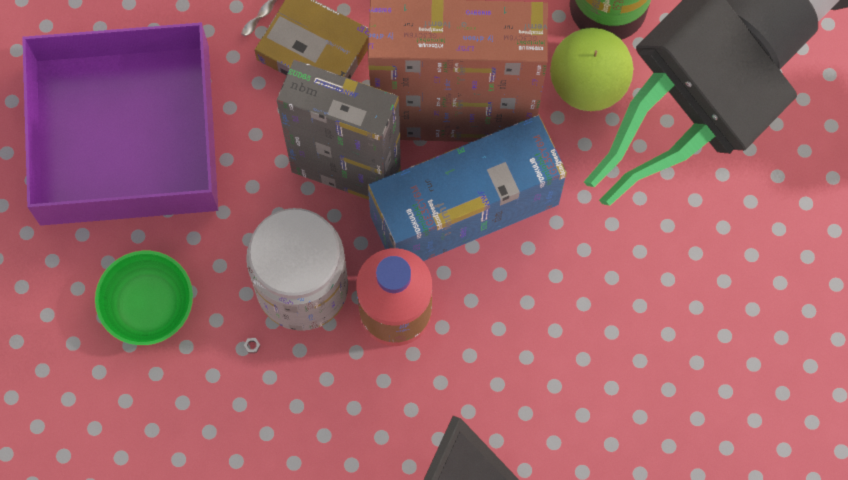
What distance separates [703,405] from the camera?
1699mm

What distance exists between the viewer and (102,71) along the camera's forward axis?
178.4 centimetres

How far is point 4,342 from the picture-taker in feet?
5.621

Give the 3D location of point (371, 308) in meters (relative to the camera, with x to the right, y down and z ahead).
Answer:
(-0.046, 0.060, 1.621)

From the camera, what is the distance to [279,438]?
1689mm

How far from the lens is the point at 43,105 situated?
69.86 inches

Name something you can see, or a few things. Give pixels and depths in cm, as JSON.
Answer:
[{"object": "bottle", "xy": [394, 296], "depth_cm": 160.5}]

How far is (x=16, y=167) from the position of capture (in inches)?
69.30

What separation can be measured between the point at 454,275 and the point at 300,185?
6.68 inches

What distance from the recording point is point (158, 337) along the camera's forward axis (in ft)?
5.561

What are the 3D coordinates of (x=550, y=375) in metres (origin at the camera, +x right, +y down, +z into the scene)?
(0.116, 0.124, 1.706)

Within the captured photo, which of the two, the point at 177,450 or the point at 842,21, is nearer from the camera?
the point at 177,450

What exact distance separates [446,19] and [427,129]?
18.2 cm

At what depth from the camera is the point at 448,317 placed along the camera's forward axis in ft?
5.646

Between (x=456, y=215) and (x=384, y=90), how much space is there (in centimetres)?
12.7

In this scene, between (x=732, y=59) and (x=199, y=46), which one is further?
(x=199, y=46)

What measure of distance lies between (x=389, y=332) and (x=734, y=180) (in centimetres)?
36.6

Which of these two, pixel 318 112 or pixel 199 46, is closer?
pixel 318 112
